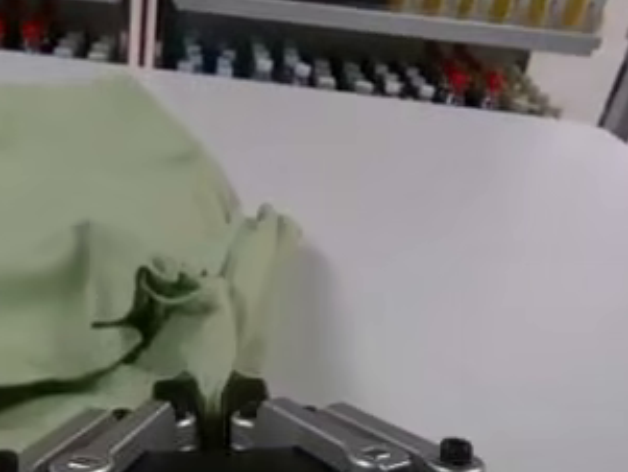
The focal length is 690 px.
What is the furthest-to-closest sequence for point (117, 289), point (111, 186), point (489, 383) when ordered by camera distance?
point (111, 186) → point (489, 383) → point (117, 289)

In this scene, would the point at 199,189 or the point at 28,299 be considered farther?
the point at 199,189

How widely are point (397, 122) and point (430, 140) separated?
4.2cm

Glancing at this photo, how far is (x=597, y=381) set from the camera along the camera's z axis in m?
0.339

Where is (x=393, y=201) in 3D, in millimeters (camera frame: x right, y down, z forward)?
(51, -22, 474)

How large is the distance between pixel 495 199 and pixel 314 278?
192 mm

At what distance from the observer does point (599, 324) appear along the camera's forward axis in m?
0.386

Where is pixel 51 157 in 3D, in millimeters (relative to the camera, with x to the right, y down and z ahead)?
(-160, -48, 410)

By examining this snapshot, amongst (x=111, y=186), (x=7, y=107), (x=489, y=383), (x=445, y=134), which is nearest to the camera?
(x=489, y=383)

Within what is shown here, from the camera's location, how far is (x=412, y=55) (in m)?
1.723

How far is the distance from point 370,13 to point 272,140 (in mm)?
973

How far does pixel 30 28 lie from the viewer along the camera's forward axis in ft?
4.582

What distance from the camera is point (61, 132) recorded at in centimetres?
43.5

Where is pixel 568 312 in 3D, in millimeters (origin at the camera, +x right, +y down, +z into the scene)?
(136, 42, 391)

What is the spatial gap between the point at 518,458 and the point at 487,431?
0.017m

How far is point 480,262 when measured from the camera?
42.5 cm

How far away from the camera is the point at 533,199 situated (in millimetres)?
520

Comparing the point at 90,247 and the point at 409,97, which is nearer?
the point at 90,247

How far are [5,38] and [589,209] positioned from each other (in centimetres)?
126.3

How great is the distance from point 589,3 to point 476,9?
22.7cm

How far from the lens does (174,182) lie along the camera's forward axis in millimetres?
401

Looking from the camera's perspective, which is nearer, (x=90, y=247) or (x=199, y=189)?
(x=90, y=247)

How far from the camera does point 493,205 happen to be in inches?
19.70
